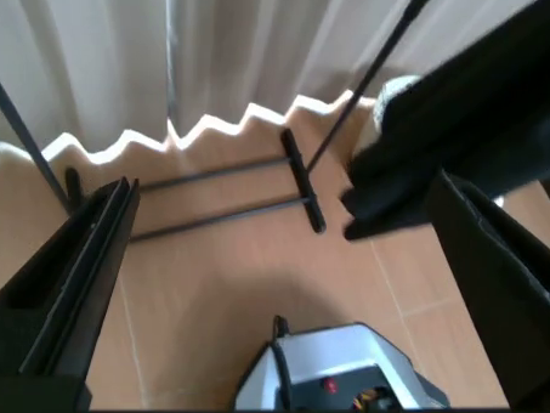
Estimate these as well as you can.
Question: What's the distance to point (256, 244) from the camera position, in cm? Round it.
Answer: 133 cm.

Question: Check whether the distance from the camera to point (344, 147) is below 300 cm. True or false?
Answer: True.

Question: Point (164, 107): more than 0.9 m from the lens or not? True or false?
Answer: True.

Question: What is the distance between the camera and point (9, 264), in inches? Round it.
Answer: 45 in.

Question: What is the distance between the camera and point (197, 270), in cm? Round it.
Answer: 126 cm.

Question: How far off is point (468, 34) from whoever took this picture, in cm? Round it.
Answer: 140 cm.

